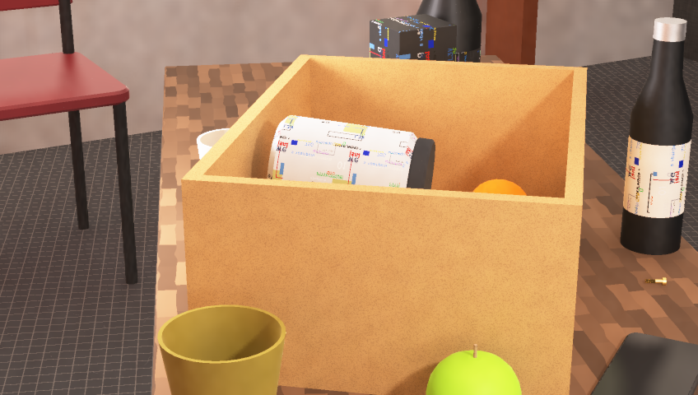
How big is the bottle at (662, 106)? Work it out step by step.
True span ≈ 23.6 cm
Edge pixels: (648, 254), (671, 17)
Apparent span = √((671 - 648)² + (254 - 17)²) = 238 px
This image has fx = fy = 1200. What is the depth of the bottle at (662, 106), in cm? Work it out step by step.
Depth = focal length × true span / apparent span = 1200 × 23.6 / 238 = 119.0 cm
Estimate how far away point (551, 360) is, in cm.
90.8
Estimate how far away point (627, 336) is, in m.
1.021
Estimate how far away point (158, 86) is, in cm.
382.6
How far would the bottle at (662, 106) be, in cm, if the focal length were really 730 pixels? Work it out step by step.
Depth = focal length × true span / apparent span = 730 × 23.6 / 238 = 72.4 cm
